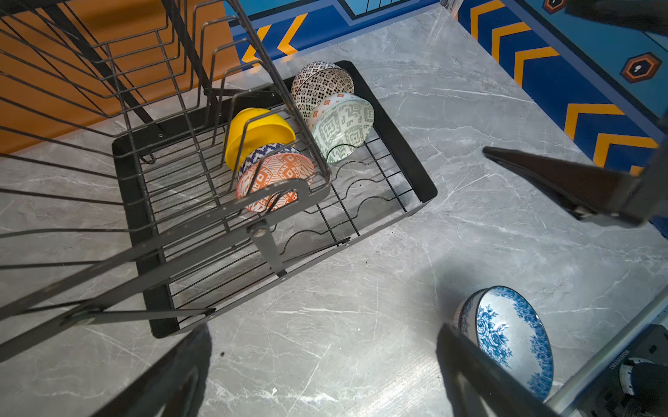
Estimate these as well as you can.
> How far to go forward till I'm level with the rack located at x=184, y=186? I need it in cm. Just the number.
31.0
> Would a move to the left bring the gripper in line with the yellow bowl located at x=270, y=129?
yes
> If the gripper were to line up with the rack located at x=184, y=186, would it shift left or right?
left
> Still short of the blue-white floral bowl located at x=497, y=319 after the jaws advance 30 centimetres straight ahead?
no
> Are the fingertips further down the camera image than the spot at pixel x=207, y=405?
no
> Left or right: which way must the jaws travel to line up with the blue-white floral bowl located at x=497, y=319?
right
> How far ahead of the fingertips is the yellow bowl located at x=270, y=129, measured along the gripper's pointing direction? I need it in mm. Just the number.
283
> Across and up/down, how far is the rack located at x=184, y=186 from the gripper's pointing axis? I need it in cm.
left by 23.5, down by 6.5
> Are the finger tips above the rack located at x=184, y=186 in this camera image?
no
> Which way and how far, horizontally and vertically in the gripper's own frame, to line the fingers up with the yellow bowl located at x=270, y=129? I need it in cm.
left by 7.5, up by 2.7
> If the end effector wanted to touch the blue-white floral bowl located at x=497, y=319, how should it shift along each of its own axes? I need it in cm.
right by 24.7, down by 19.7, forward by 16.3
